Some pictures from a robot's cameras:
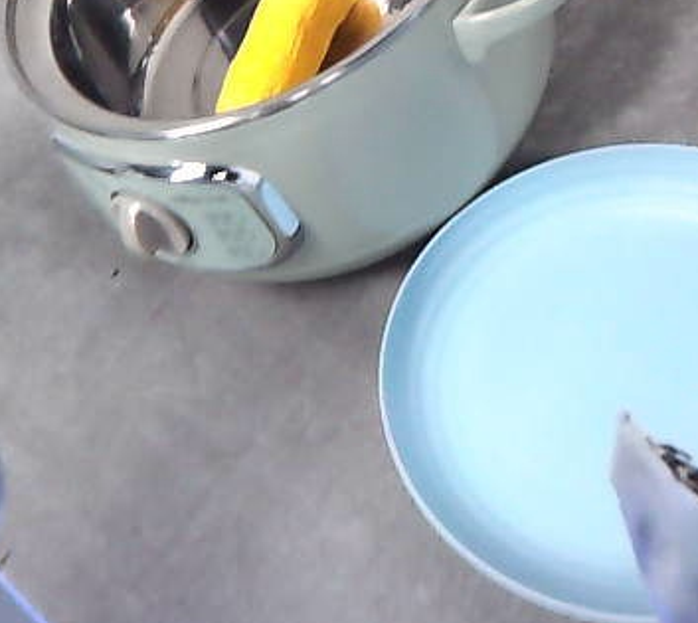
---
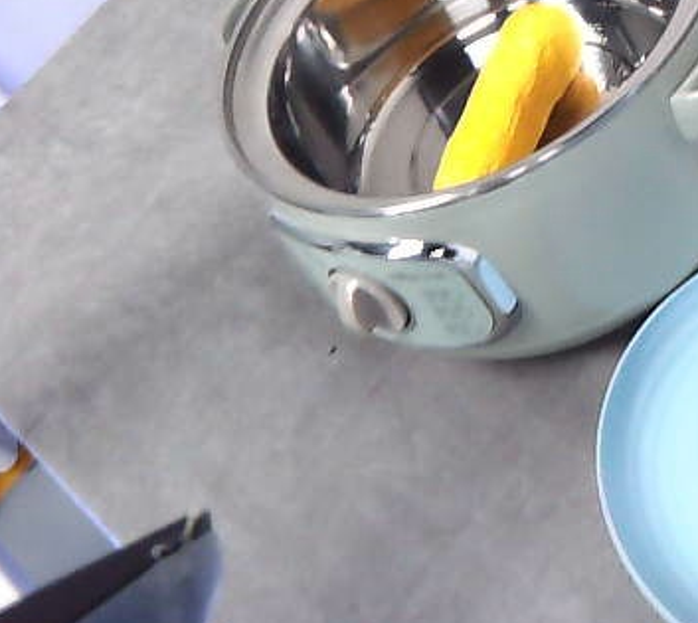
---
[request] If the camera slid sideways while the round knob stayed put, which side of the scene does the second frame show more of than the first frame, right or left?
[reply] Left.
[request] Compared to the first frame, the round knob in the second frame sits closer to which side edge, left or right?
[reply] Right.
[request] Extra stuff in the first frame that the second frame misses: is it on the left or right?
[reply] Right.
